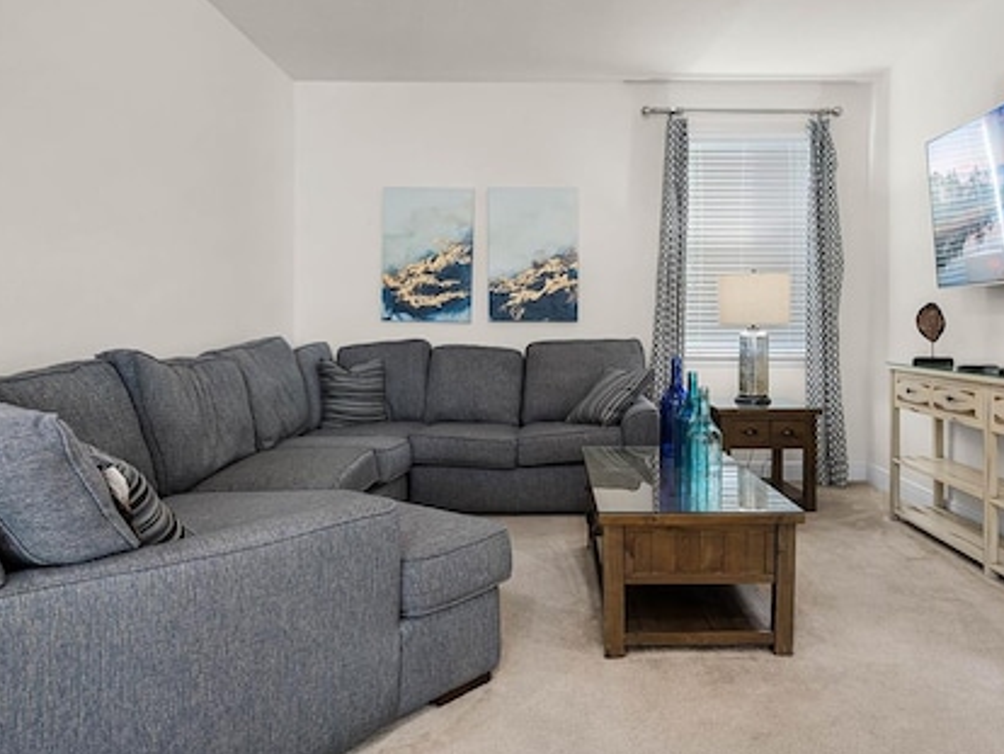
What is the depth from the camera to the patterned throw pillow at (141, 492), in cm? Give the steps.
Opposite edges: (96, 449), (158, 545)
True size parallel to the image plane ~ 24.0 cm
Apparent size = sqrt((158 - 96)**2 + (545 - 449)**2) = 114 px
Focal length ~ 700 px
Distance = focal length * true size / apparent size = 700 * 24.0 / 114 = 147.4 cm
